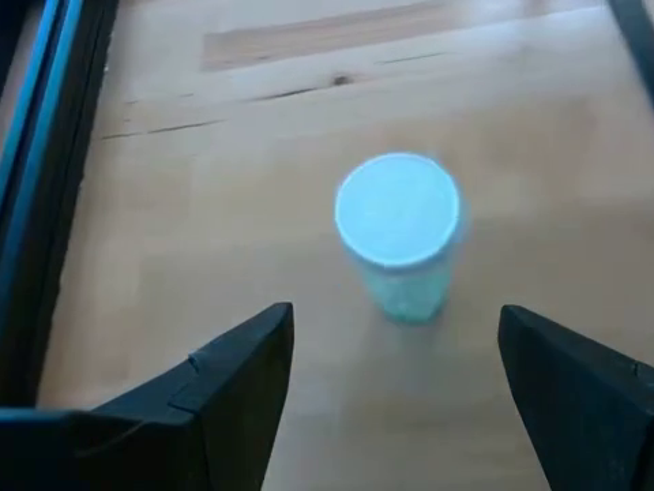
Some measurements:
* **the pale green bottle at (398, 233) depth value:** 9.3 centimetres
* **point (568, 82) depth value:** 17.2 centimetres
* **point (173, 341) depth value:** 16.8 centimetres
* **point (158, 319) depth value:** 17.3 centimetres
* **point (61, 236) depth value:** 19.0 centimetres
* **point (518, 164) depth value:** 16.4 centimetres
